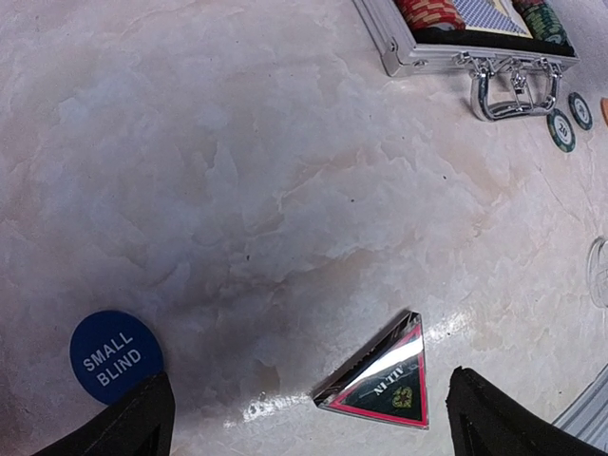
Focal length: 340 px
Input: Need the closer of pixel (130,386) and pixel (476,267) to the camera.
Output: pixel (130,386)
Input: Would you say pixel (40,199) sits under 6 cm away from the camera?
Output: nope
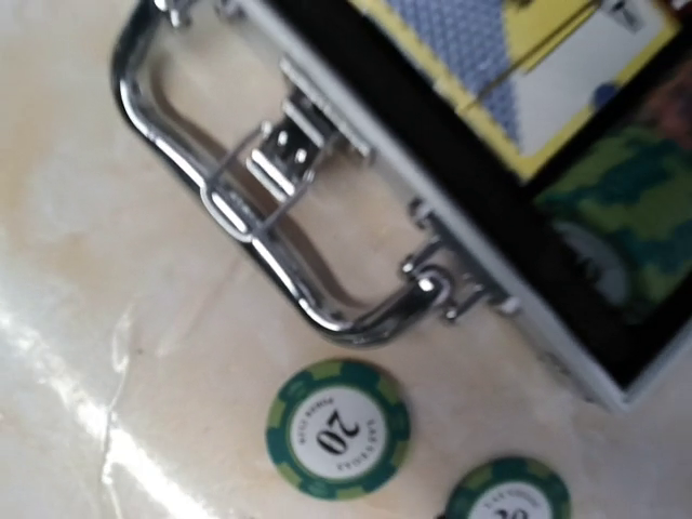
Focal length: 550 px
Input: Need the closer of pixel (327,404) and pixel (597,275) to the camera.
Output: pixel (597,275)
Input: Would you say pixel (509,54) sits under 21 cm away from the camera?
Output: yep
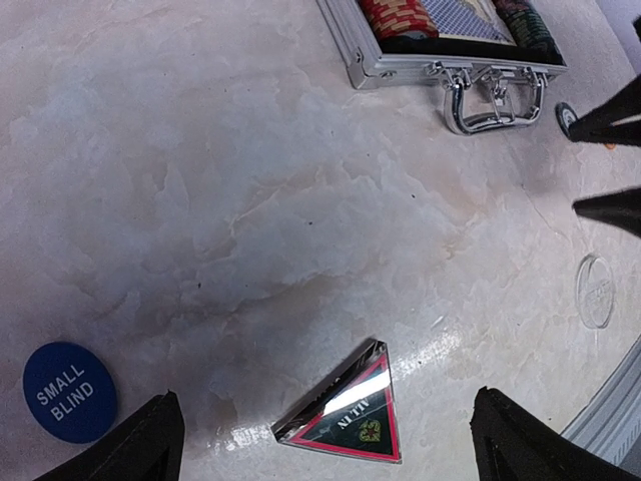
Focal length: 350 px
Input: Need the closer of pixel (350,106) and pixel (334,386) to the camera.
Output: pixel (334,386)
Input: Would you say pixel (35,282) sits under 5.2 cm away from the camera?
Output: nope
